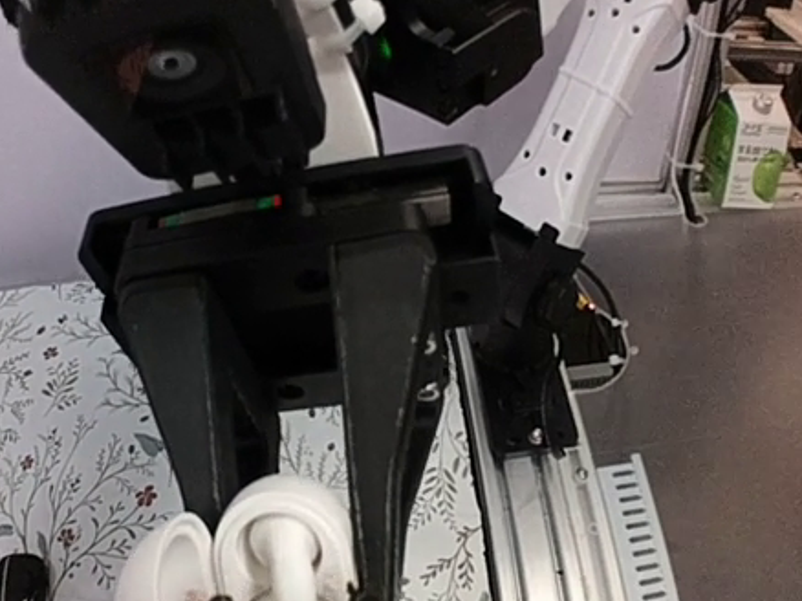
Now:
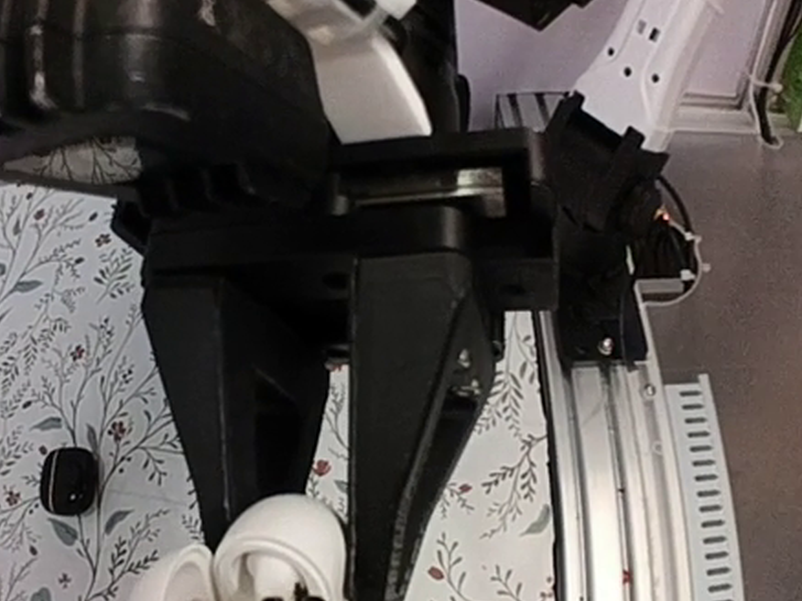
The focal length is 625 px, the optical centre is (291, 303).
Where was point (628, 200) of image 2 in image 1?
[545, 295]
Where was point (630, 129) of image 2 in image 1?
[545, 225]
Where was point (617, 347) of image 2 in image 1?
[548, 435]
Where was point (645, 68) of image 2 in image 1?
[559, 168]
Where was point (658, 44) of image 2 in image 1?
[570, 145]
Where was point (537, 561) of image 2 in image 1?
out of view
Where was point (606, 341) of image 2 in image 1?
[536, 431]
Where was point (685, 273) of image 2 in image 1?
[613, 358]
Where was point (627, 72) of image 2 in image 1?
[542, 172]
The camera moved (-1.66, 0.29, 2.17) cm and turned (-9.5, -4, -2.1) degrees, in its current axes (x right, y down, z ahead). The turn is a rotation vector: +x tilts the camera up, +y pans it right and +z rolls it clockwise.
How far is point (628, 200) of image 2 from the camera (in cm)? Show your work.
Match in image 1: (545, 295)
Lens distortion: too large to triangulate
Estimated depth ≈ 35.4 cm
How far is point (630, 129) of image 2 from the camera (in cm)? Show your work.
Match in image 1: (545, 225)
Lens distortion: too large to triangulate
Estimated depth ≈ 33.6 cm
